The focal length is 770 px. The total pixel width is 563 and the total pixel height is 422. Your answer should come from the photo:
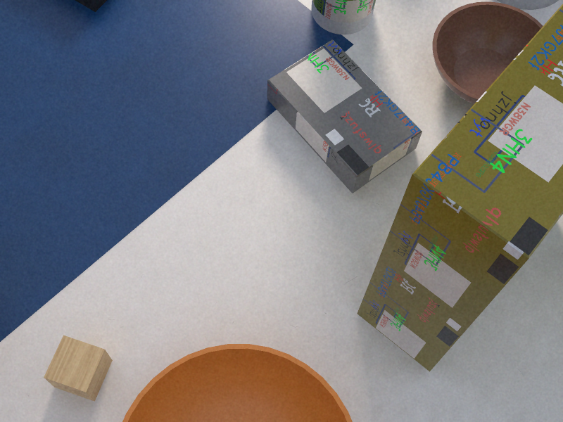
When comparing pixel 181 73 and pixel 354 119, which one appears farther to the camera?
pixel 181 73

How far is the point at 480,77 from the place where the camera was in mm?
600

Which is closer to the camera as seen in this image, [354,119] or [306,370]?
[306,370]

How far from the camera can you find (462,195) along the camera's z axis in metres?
0.33

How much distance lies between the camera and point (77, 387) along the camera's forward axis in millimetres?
464

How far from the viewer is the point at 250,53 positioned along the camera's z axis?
607mm

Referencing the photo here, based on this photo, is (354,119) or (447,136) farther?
(354,119)

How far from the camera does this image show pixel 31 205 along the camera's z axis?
1.789ft

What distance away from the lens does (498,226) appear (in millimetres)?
325

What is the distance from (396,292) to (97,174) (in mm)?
242

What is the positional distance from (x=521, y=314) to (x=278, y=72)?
0.841ft

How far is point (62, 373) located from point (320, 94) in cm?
26.3

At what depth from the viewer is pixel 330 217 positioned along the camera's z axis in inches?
21.60

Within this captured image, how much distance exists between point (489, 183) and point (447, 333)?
0.432ft

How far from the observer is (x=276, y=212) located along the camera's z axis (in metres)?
0.55

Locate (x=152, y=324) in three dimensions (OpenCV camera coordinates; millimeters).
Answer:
(-86, 76, 511)

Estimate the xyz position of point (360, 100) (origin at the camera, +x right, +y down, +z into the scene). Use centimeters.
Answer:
(5.8, -8.0, 56.0)

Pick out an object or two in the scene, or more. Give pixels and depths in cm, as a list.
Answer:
- cube (78, 368): 46.9 cm
- bowl (480, 45): 61.1 cm
- box (475, 207): 32.9 cm
